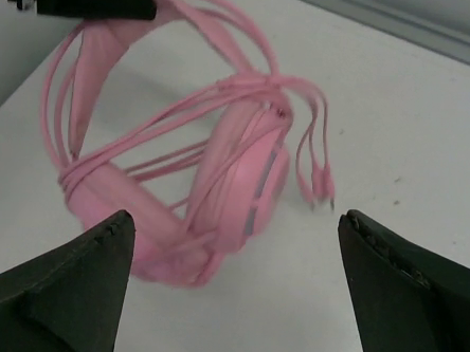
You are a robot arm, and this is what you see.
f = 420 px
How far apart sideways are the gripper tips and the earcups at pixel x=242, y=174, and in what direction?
Right 0.003 m
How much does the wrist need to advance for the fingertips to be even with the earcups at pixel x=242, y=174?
0.063 m
